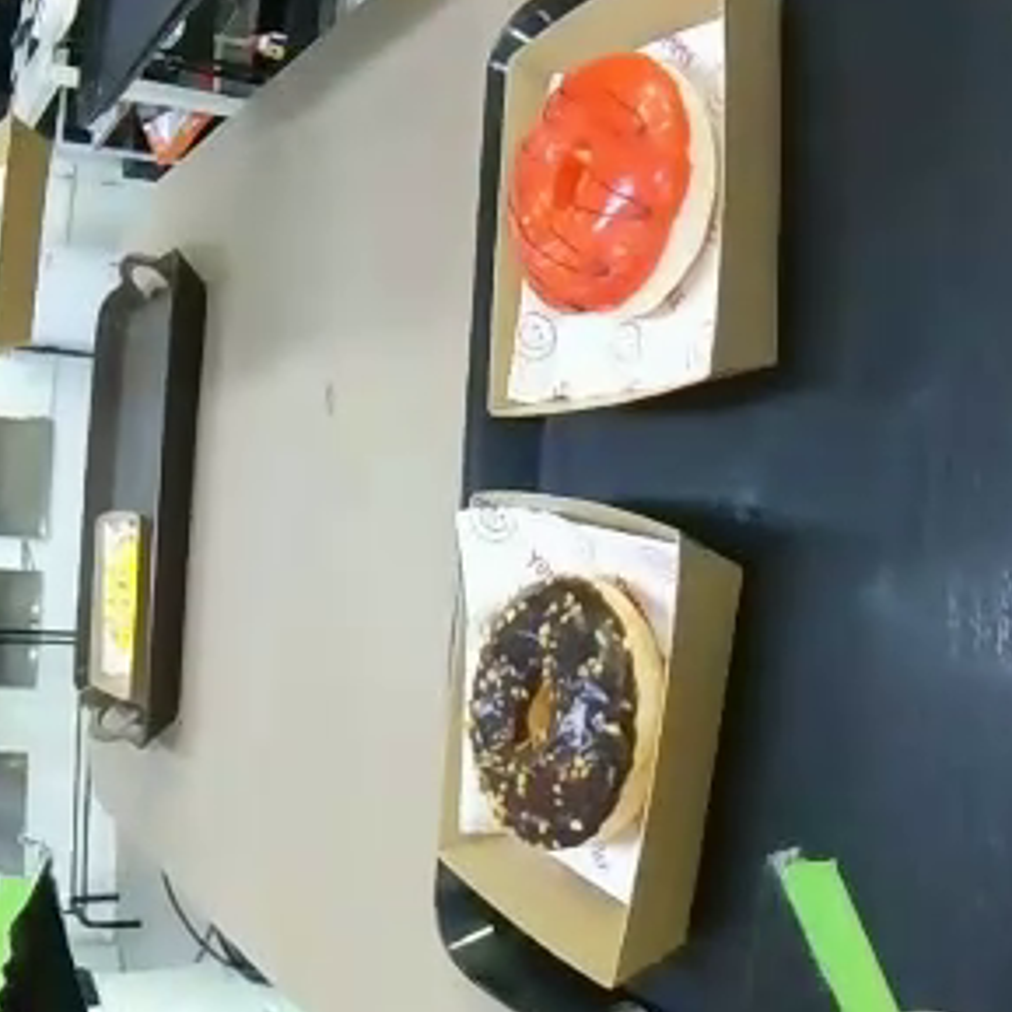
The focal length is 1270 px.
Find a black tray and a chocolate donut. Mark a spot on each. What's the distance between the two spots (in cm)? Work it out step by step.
Black tray: at (898, 481), depth ~ 33.0 cm
Chocolate donut: at (565, 698), depth ~ 41.6 cm
Difference across the image ~ 10.6 cm
Depth difference = 41.6 - 33.0 = 8.6 cm
Total distance = sqrt(difference across the image**2 + depth difference**2) = sqrt(10.6**2 + 8.6**2) = 13.6 cm
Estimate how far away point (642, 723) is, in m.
0.382
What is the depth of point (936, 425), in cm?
31.8
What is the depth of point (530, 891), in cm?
43.5
